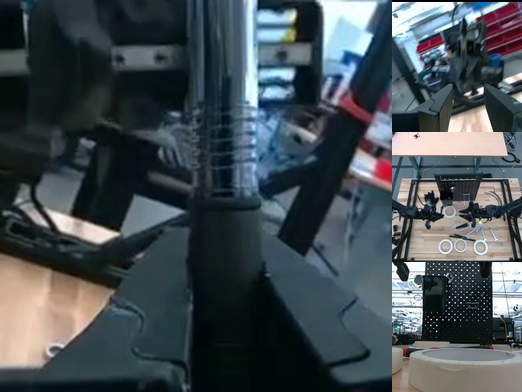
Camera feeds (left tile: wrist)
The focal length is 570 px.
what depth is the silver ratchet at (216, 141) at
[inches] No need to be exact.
Roughly 4 inches from the viewpoint.
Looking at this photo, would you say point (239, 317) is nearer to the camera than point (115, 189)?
yes
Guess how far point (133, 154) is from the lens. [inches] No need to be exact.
Around 49 inches.
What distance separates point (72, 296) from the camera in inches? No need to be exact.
26 inches, roughly.
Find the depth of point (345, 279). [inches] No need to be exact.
Point (345, 279) sits about 155 inches away.
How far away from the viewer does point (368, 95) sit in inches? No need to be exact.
Point (368, 95) sits about 26 inches away.
